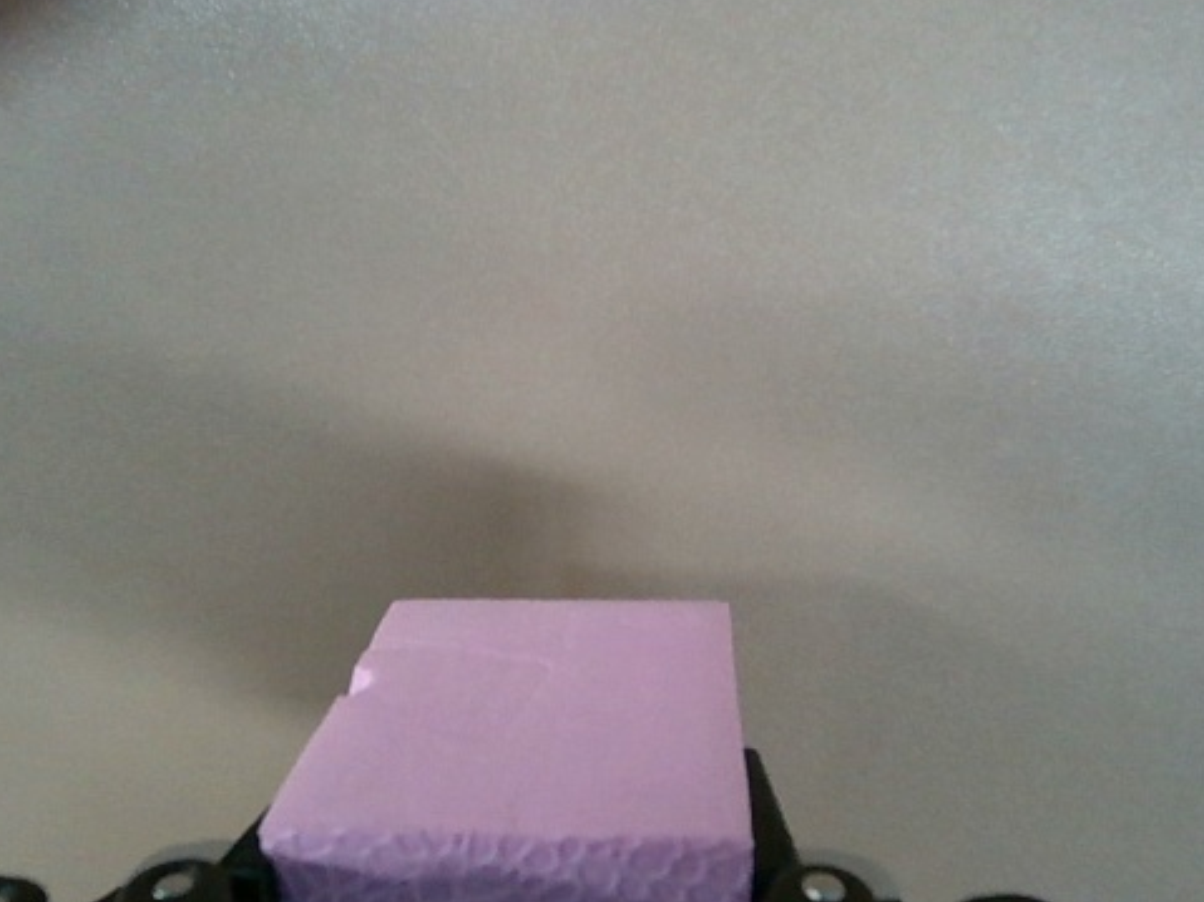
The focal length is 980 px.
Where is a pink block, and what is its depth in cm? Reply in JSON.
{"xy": [508, 830], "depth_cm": 11.2}
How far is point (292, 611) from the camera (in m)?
0.23
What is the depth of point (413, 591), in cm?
22.9
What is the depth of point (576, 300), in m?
0.21
